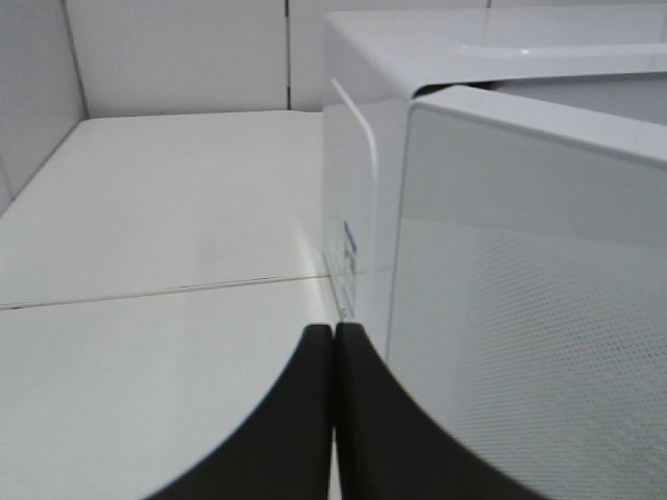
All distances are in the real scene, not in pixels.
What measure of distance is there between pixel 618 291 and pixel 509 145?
0.202 feet

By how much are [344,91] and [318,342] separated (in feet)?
0.90

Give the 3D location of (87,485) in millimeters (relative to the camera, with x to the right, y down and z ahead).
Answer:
(-152, 160, 322)

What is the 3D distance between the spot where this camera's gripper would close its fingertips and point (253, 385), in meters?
0.29

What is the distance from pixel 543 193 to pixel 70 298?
1.506 ft

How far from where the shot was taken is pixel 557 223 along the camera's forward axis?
183mm

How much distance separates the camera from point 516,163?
0.19 m

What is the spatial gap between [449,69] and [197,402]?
290 mm

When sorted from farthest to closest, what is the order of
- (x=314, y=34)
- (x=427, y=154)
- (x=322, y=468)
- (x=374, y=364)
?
(x=314, y=34)
(x=427, y=154)
(x=374, y=364)
(x=322, y=468)

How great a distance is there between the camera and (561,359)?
0.20 m

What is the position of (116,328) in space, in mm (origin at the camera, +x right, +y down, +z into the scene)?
(-189, 89, 456)

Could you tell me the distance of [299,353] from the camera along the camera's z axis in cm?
10.0

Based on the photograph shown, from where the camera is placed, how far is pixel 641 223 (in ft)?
0.53

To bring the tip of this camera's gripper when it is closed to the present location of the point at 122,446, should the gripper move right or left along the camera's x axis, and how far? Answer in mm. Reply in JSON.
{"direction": "left", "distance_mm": 140}

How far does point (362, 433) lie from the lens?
7.4cm

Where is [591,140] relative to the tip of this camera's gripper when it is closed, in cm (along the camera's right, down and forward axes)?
(8.3, -6.0, 4.5)

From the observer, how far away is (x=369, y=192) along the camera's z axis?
29.6 cm

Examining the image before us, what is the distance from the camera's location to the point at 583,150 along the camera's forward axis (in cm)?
16.8

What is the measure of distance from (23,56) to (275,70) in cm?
40.5

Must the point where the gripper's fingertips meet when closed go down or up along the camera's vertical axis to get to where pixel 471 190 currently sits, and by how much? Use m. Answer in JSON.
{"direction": "up", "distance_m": 0.047}

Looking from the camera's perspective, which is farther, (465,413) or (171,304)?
(171,304)

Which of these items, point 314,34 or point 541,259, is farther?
point 314,34

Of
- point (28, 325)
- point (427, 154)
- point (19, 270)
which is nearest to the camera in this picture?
point (427, 154)

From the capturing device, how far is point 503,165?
191 millimetres

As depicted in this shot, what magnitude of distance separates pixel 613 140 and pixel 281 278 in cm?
39.2

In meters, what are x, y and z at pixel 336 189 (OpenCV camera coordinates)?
(0.004, -0.031, 0.419)

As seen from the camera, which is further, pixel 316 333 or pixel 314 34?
pixel 314 34
